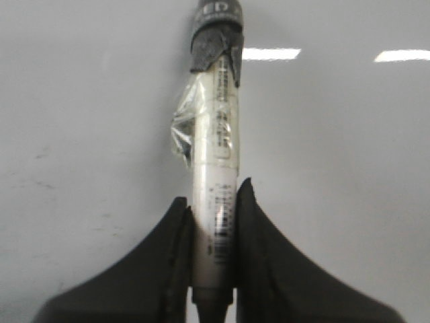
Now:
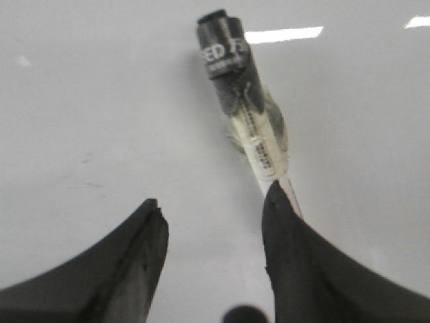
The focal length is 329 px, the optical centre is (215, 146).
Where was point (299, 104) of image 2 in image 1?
[272, 123]
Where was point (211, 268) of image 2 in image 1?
hidden
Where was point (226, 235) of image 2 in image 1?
hidden
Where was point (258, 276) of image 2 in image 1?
hidden
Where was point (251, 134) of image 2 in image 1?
moved
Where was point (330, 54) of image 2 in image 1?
[305, 77]
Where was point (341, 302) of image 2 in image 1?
on the gripper
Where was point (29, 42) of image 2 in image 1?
out of view
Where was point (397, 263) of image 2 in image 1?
hidden
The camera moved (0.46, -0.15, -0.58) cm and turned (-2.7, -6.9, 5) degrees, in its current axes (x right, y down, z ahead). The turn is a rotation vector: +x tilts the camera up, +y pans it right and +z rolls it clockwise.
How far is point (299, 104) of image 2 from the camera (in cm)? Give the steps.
Same point in image 1: (272, 123)
Lens distortion: small
Without the rotation = (272, 123) rotated by (2.7, 6.9, -5) degrees = (311, 100)
Shift in x = 311 − 299 = 12 px
Pixels from centre = 311 − 215 = 96 px
Depth = (focal length × move right − pixels from centre × move ahead) ÷ shift = (329 × 0.46 − 96 × (-0.58)) ÷ 12 = (151.34 − (-55.68)) ÷ 12 = 207.02 ÷ 12 = 17.3 cm
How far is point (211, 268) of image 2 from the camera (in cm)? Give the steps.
Same point in image 1: hidden, so can't triangulate
Estimated depth ≈ 19.6 cm
